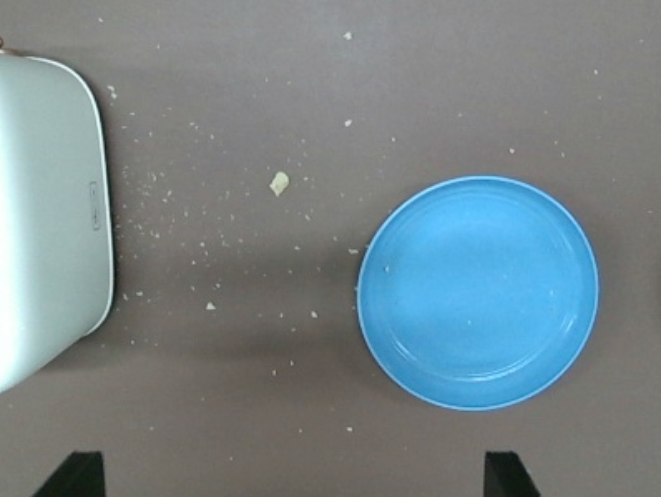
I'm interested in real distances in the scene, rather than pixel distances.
Pixel (655, 393) and pixel (450, 447) are 187 mm apart.
Pixel (497, 182) sits 516 mm from the camera.
From the lens, pixel (450, 447) is about 581 mm away.
The z-distance from the camera to pixel (230, 381) is 571 mm.
In camera coordinates, pixel (655, 393) has a depth of 569 mm.
The distance from the camera to pixel (201, 218) is 542 mm.
